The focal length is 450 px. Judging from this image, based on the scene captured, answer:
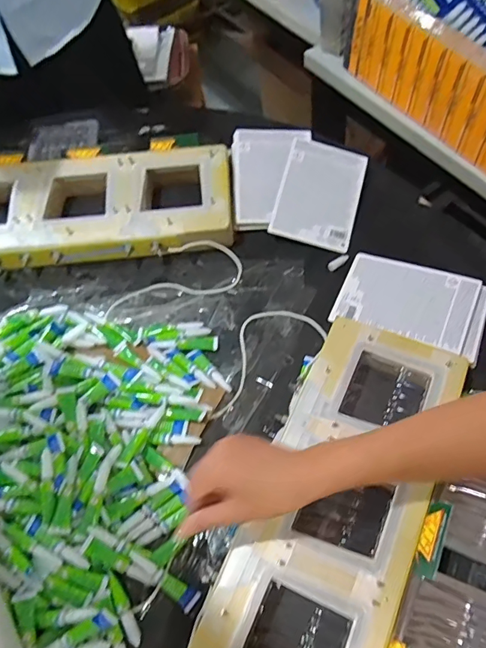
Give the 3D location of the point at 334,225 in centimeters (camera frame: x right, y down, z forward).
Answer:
(13.7, -13.6, 67.0)

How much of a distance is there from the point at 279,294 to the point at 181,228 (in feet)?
0.530

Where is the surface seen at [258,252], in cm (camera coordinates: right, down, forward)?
(2.8, -9.4, 66.4)

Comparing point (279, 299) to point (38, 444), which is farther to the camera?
point (279, 299)

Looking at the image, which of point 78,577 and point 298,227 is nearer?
point 78,577

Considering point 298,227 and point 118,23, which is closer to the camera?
point 298,227

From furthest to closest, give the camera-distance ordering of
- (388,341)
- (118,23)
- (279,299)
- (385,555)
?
1. (118,23)
2. (279,299)
3. (388,341)
4. (385,555)

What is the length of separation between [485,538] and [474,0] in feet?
2.716

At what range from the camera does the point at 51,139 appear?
34.06 inches

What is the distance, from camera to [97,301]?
2.208 ft

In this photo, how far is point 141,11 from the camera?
2.305 meters

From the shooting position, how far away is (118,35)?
94.4cm

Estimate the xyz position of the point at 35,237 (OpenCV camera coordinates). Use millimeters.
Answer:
(-268, -104, 683)

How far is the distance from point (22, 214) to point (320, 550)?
1.966 feet

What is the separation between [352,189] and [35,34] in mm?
545

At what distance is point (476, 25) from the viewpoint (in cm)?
76.1

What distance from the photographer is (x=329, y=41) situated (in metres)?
0.921

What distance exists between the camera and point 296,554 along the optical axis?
1.343 ft

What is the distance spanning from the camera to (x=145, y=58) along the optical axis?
1.251m

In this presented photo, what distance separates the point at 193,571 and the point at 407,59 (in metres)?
0.803

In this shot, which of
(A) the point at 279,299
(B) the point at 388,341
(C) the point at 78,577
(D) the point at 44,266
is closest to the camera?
(C) the point at 78,577

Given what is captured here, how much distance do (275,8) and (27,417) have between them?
0.937 meters

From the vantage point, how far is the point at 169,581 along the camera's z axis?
0.441 metres
